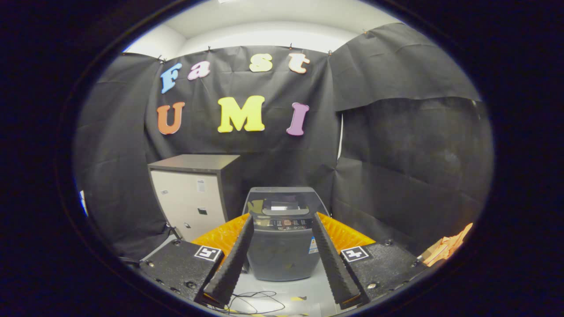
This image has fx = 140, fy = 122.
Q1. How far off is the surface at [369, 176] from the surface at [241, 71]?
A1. 51.6 in

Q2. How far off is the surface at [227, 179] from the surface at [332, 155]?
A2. 33.2 in

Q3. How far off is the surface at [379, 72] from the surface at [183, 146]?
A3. 60.3 in

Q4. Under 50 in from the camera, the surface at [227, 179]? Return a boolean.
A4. True

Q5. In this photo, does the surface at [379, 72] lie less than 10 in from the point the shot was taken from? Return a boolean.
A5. False

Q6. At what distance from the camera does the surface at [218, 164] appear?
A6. 20.8 in

